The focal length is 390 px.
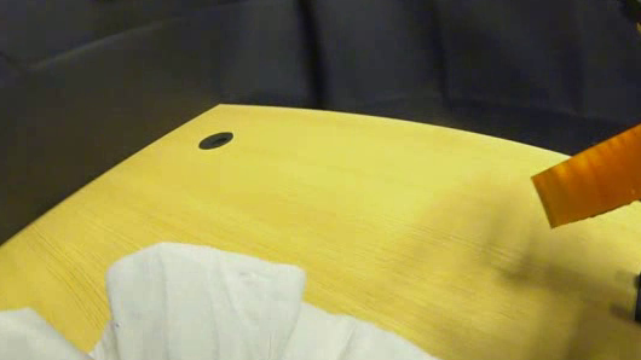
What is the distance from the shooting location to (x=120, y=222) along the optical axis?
1.341 feet

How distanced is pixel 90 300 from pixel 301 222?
219 millimetres

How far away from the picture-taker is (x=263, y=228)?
1.190 feet

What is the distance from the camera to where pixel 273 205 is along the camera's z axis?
398 millimetres

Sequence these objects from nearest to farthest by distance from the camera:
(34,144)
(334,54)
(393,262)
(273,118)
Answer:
(393,262)
(34,144)
(273,118)
(334,54)

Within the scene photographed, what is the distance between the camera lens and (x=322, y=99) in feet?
3.12

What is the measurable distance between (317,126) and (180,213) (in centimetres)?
26.5

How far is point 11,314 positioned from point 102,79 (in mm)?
468

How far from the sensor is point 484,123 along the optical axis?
0.85m

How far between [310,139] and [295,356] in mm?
395

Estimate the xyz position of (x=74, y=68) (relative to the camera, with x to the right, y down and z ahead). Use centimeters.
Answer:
(-32.8, -20.4, 45.6)

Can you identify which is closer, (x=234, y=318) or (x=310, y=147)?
(x=234, y=318)

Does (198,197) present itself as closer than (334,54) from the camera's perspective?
Yes

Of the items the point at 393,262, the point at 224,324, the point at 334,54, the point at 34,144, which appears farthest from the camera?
the point at 334,54

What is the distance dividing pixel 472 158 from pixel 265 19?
59.1cm

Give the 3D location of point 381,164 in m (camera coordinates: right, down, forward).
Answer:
(0.072, -0.022, 0.450)

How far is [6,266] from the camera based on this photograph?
1.164ft

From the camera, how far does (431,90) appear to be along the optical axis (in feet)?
2.85

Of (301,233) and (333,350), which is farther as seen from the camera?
(301,233)

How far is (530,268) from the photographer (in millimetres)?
277

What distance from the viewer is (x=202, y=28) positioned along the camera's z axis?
67.4 cm

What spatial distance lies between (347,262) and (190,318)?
164 millimetres

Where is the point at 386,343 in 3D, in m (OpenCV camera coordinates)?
(0.040, 0.095, 0.189)
